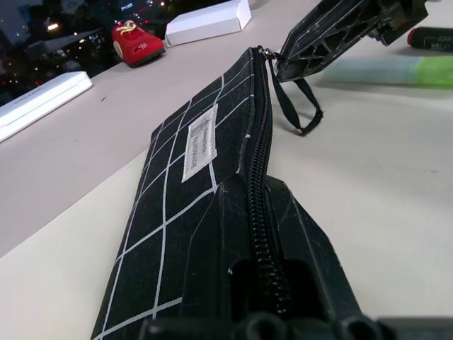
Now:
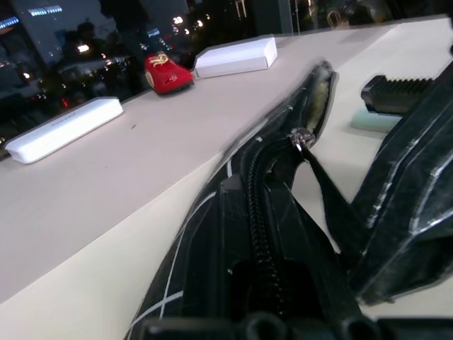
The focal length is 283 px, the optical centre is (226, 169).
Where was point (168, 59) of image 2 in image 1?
[135, 25]
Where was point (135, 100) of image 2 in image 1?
[105, 73]
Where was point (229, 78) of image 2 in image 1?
[202, 43]
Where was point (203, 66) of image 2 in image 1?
[174, 32]
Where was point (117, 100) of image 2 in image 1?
[84, 72]
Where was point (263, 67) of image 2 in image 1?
[236, 30]
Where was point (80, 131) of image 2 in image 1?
[47, 107]
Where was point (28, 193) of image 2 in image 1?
out of view
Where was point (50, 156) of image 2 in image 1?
[16, 135]
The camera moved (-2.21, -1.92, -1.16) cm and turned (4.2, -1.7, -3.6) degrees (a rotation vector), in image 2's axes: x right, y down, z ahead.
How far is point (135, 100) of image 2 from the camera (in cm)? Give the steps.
In image 1: (105, 73)
Lens distortion: small
With the camera's turn undone = (105, 73) rotated by (-4.2, 1.7, 3.6) degrees = (123, 90)
Shift in x = 123 - 135 = -12 px
Pixels from centre = 123 - 226 = -103 px
Depth = (focal length * move right - pixels from centre * move ahead) / shift = (283 * (-2.21) - (-103) * (-1.16)) / (-12) = (-625.43 - 119.48) / (-12) = -744.91 / (-12) = 62.1 cm
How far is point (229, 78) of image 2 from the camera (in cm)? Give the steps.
In image 1: (202, 43)
Lens distortion: small
With the camera's turn undone = (202, 43) rotated by (-4.2, 1.7, 3.6) degrees = (218, 66)
Shift in y = 66 - 78 = -12 px
Pixels from centre = 66 - 169 = -103 px
Depth = (focal length * move down - pixels from centre * move ahead) / shift = (283 * (-1.92) - (-103) * (-1.16)) / (-12) = (-543.36 - 119.48) / (-12) = -662.84 / (-12) = 55.2 cm
